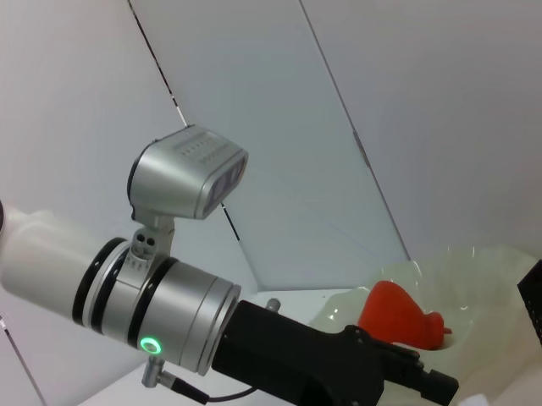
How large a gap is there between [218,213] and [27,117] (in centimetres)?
34.9

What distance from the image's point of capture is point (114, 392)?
2.523ft

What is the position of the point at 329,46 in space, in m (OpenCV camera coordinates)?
(0.062, -0.186, 0.608)

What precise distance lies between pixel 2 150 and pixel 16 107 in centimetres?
7.1

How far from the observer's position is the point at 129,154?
88.5 centimetres

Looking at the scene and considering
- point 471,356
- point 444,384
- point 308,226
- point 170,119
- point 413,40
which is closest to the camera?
point 444,384

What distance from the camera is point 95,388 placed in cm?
82.8

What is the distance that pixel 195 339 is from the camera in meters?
0.300

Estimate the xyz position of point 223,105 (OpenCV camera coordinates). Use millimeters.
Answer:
(-84, -159, 821)

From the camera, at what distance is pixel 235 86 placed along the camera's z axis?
779 mm

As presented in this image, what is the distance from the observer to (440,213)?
0.578 metres

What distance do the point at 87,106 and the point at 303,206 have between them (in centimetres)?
39.9

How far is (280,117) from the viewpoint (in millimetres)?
725

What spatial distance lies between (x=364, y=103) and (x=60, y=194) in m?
0.511

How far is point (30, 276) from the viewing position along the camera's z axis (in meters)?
0.299

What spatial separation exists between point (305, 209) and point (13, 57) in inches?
20.08

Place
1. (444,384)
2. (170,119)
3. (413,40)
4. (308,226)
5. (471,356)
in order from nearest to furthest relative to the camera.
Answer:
(444,384) → (471,356) → (413,40) → (308,226) → (170,119)

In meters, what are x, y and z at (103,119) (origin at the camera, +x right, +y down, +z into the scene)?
(-0.290, -0.142, 0.867)

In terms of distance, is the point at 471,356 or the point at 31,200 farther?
the point at 31,200

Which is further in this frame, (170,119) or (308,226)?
(170,119)

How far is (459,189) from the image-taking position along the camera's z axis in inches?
21.58

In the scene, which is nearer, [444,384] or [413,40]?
[444,384]

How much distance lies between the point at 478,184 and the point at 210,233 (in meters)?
0.536
